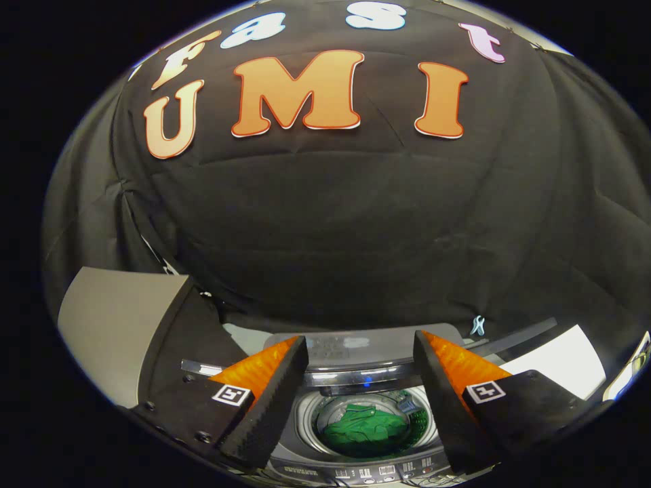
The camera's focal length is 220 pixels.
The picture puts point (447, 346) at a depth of 109 mm.
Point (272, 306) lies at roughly 1072 mm from the camera.
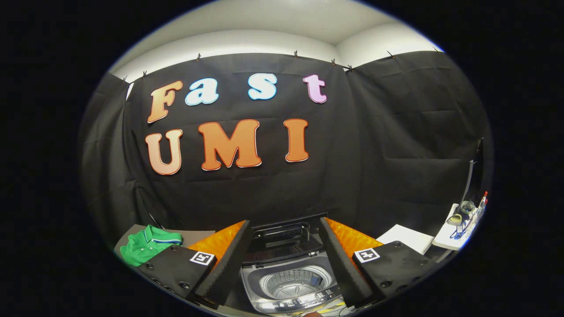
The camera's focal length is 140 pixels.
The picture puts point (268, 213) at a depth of 954 mm.
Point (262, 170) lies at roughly 921 mm from the camera.
